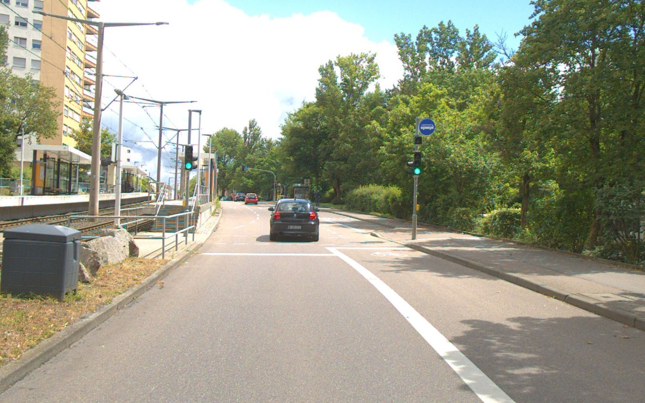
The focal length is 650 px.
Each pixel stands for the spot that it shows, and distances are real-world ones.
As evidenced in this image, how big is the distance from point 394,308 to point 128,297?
371 cm

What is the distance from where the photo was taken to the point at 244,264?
1452cm

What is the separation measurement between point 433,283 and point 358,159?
2059 inches

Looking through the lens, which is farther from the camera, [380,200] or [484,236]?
[380,200]

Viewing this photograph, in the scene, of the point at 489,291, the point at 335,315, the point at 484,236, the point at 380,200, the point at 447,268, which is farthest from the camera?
the point at 380,200

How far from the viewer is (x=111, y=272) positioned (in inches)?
427

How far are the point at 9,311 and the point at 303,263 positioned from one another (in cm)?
845

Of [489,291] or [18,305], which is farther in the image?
[489,291]

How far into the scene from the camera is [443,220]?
32.2 m

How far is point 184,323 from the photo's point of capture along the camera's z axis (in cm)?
780

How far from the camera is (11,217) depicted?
105 feet

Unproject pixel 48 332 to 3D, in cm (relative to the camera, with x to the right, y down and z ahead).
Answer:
(-278, 126, 658)

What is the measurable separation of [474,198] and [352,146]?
122 ft

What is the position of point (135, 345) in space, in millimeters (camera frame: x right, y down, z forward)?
(-1904, 1401, 6646)

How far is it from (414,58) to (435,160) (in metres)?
50.2

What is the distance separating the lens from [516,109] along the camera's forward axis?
57.5ft

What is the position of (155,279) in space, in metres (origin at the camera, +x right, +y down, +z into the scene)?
(-2.85, 1.26, 11.09)

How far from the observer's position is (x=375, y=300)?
974 centimetres

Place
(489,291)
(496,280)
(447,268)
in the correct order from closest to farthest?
(489,291) < (496,280) < (447,268)

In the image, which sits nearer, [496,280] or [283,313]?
[283,313]

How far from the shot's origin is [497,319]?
839 centimetres

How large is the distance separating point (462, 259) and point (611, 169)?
157 inches

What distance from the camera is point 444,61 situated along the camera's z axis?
244 ft
